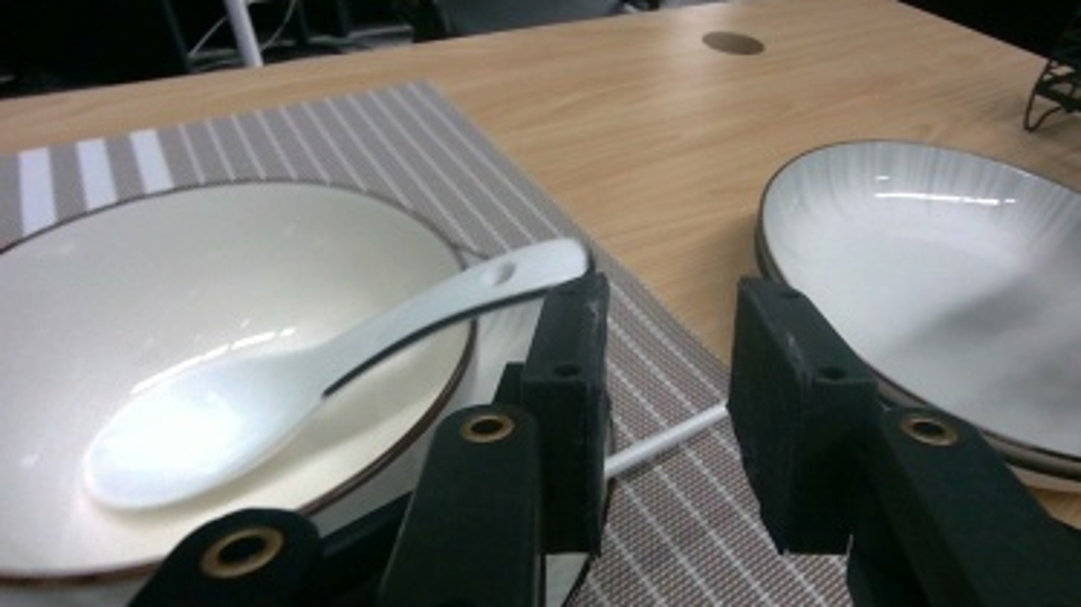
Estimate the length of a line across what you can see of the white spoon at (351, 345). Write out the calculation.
True span ≈ 11.3 cm
Endpoints: (90, 491), (537, 242)
Apparent span = √((537 - 90)² + (491 - 242)²) = 512 px
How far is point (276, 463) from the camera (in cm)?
14.5
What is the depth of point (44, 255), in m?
0.149
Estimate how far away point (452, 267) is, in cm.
15.9
